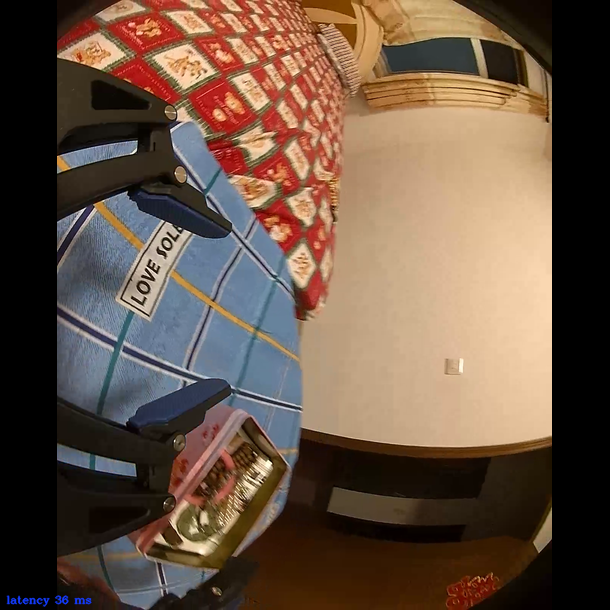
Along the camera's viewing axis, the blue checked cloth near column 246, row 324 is 28 cm out.
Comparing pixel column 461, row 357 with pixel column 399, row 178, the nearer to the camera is pixel column 461, row 357.
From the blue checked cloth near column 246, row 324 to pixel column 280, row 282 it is 8 cm.
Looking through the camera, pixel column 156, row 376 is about 18 cm away.
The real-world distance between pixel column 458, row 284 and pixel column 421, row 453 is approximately 95 cm.
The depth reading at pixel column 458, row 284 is 109 cm.
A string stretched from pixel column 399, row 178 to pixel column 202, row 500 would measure 205 cm.
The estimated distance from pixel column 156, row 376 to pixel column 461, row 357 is 131 cm.
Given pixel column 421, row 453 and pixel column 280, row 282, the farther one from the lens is pixel column 421, row 453.
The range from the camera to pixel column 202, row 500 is 17 cm.
